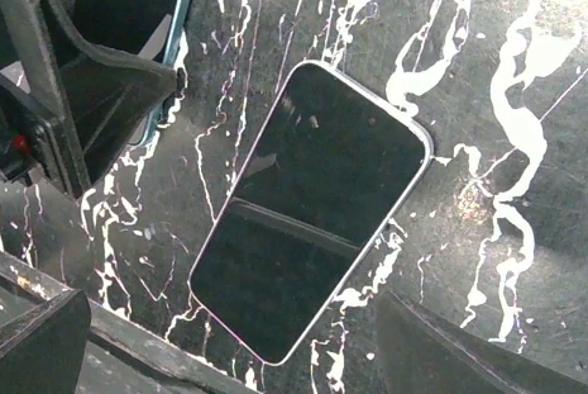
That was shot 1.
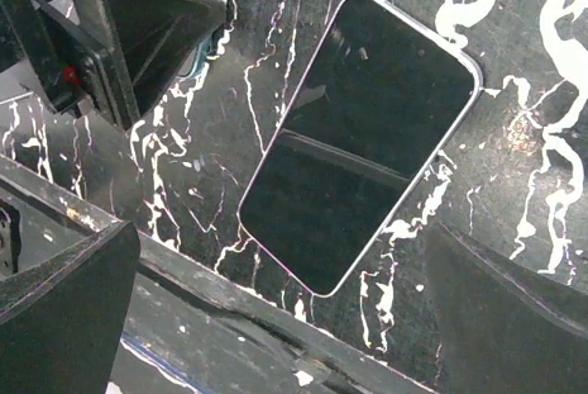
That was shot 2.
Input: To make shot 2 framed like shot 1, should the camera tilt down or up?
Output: Up.
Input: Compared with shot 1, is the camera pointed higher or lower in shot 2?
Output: Lower.
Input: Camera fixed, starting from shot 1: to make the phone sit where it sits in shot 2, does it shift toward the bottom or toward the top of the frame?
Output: Toward the top.
